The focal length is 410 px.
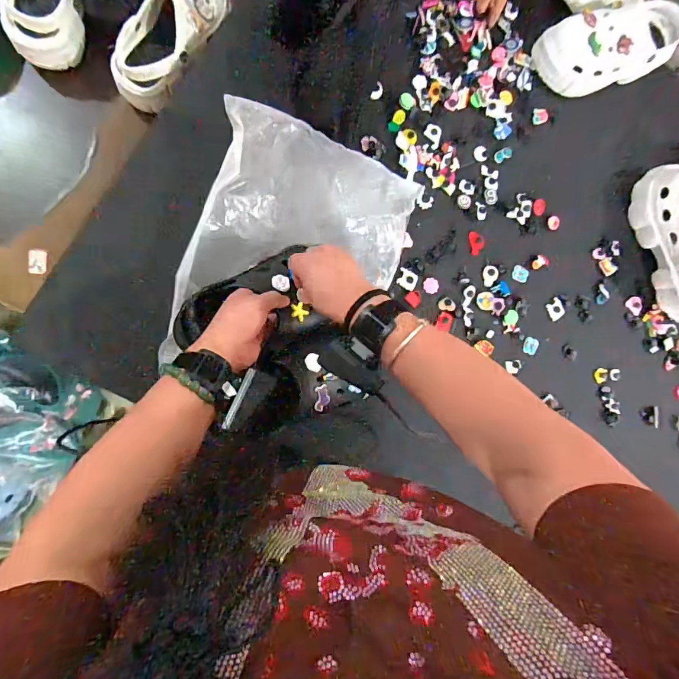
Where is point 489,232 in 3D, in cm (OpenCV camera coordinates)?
(24.7, -17.9, 67.1)

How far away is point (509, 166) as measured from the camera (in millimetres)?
680

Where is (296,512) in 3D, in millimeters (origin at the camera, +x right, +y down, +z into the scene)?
(-33, 133, 324)

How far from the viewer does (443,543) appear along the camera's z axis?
0.25 meters

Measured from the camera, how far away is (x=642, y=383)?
28.64 inches

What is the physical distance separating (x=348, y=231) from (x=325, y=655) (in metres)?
0.48

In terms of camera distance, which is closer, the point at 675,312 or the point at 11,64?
the point at 11,64

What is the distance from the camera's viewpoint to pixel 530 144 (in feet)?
2.27

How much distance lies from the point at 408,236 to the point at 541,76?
1.248 feet

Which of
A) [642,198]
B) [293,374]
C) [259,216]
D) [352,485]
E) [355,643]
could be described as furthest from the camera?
[642,198]

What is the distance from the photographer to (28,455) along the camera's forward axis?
0.80m

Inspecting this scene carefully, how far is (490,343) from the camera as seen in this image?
2.179 ft

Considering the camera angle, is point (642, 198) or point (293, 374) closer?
point (293, 374)

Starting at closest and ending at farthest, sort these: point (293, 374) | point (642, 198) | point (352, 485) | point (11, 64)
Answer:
point (352, 485), point (293, 374), point (11, 64), point (642, 198)

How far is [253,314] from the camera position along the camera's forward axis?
44.5 centimetres

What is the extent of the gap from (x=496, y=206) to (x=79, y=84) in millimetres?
715

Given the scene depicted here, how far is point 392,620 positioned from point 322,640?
3.5cm

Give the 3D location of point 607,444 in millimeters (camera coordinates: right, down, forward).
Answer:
(457, 176, 721)

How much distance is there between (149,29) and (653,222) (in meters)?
0.87

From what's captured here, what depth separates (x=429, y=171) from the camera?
645 millimetres

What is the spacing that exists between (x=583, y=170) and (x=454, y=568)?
0.72m

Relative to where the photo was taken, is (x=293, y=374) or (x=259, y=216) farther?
(x=259, y=216)

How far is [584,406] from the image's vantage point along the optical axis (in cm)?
70.7
